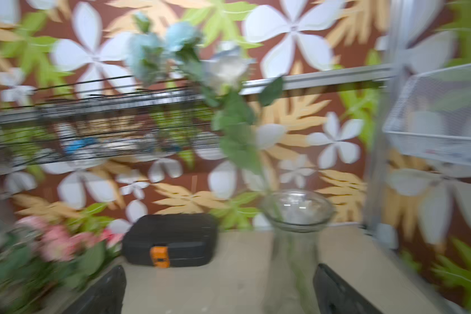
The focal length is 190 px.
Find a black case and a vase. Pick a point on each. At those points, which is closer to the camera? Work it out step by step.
Black case: at (186, 233), depth: about 48.3 cm
Vase: at (297, 210), depth: about 26.4 cm
Comparison: 26.4 < 48.3
Closer to the camera: vase
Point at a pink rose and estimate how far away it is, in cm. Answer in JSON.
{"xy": [35, 222], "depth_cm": 55.0}
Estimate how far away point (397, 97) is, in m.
0.452
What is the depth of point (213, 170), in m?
0.571
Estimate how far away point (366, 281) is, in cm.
38.7
